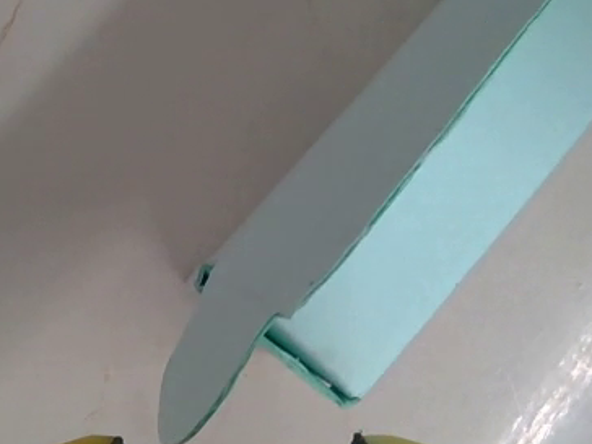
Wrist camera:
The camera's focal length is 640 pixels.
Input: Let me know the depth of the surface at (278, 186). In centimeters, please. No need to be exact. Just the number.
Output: 24
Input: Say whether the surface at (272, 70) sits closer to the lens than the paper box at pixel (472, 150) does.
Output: no
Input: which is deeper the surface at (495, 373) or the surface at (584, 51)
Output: surface at (495, 373)
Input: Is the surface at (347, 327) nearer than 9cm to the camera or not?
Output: no
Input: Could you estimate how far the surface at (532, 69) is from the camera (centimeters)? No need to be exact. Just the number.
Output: 14
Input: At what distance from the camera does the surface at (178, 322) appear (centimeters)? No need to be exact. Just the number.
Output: 23
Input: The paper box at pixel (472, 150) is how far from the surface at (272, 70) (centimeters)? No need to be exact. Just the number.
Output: 12
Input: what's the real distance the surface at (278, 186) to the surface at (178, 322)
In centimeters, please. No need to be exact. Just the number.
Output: 6
